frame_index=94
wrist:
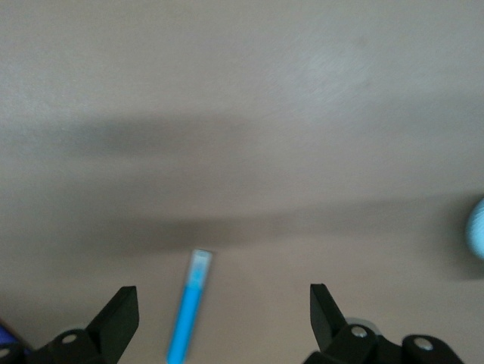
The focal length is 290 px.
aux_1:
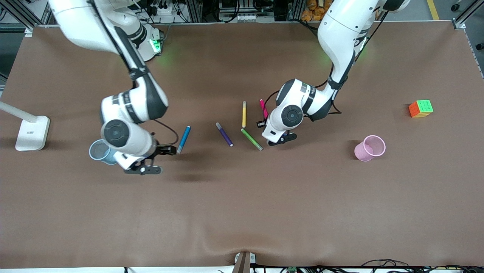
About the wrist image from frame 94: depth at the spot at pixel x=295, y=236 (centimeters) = 27
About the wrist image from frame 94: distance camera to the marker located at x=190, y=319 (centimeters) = 28
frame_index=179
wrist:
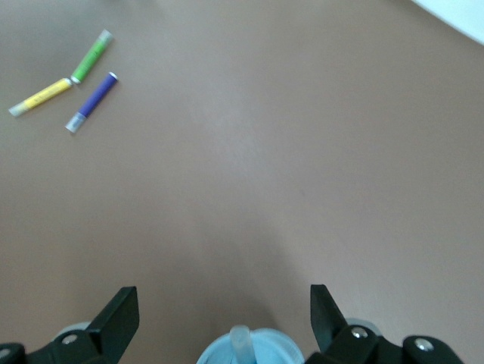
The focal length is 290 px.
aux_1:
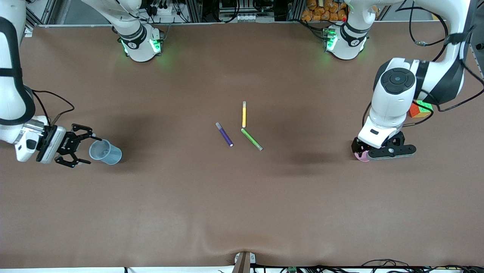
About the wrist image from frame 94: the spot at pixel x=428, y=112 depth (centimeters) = 25
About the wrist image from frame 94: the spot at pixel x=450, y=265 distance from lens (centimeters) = 29
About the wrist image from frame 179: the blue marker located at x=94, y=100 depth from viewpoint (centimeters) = 53
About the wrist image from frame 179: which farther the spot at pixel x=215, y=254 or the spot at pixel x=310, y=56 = spot at pixel x=310, y=56
